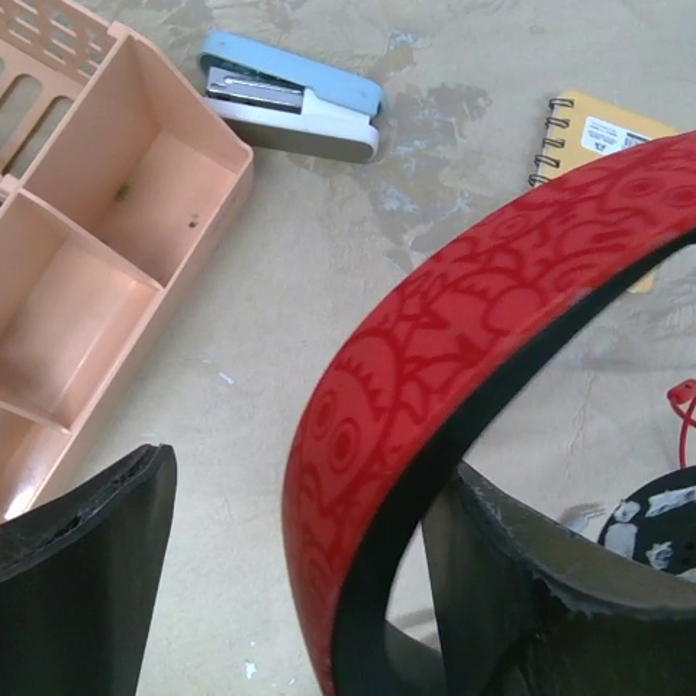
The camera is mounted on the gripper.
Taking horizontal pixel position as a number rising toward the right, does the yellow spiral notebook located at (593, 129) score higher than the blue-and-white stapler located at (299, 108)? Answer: yes
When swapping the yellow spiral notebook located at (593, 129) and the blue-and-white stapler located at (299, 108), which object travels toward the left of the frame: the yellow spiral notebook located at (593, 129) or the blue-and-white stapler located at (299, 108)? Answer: the yellow spiral notebook
